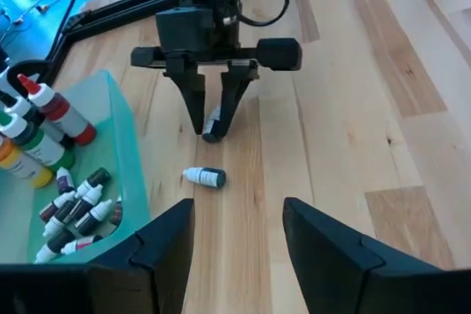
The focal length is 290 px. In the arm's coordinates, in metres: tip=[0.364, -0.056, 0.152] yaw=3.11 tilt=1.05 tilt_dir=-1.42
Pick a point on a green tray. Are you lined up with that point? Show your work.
Green tray: pixel (4, 239)
Going straight down, the gripper lands at: (288, 304)
Gap right in the picture ≈ -0.326 m
Gap up in the picture ≈ 0.092 m
Picture right, in the arm's axes = (cos(yaw), sin(yaw)) = (cos(3.11), sin(3.11)) = (-1.000, 0.032)
Picture up, in the arm's axes = (-sin(yaw), cos(yaw)) = (-0.032, -1.000)
Move = gap right · picture right + gap up · picture up = -0.326 · (-1.000, 0.032) + 0.092 · (-0.032, -1.000) = (0.323, -0.102) m
Target = tip + move = (0.364, -0.056) + (0.323, -0.102) = (0.687, -0.158) m
Length of the move = √(0.323² + (-0.102)²) = 0.339 m
Lined up (within 0.02 m)? 0.339 ≥ 0.02, so no
